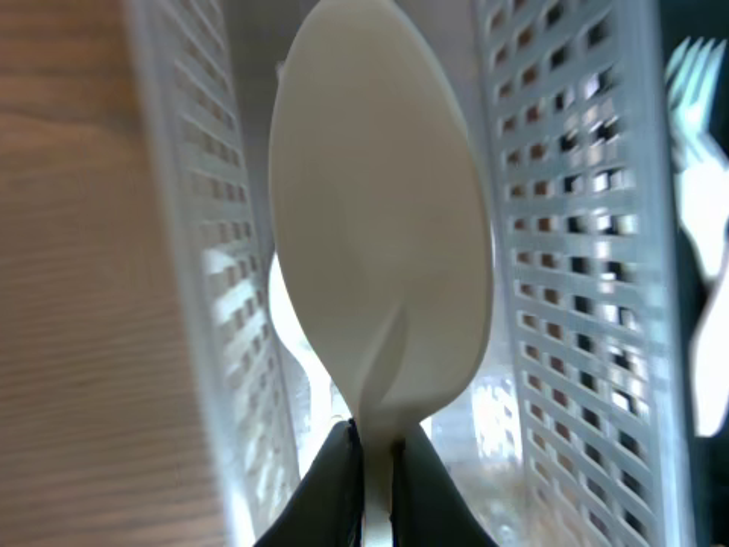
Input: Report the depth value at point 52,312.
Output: ~200 mm
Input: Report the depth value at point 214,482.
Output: ~215 mm
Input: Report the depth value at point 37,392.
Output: ~203 mm
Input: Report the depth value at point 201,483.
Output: ~215 mm
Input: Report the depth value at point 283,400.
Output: ~211 mm
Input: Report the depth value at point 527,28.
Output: ~170 mm
